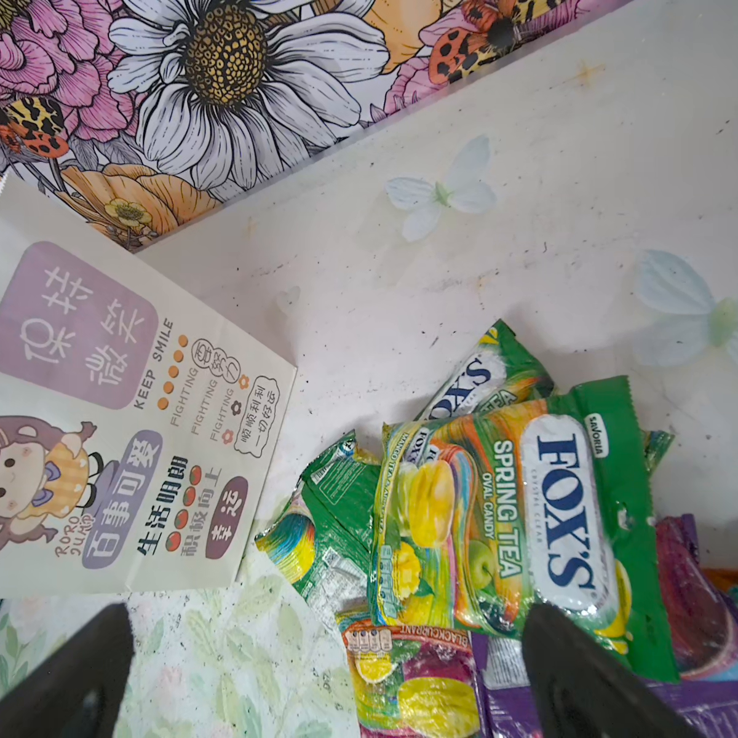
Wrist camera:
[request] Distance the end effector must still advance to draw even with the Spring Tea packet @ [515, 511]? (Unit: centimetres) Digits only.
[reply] 11.6
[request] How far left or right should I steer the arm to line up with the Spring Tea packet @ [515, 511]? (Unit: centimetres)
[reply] 10.3 right
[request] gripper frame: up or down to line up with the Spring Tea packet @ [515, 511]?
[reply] down
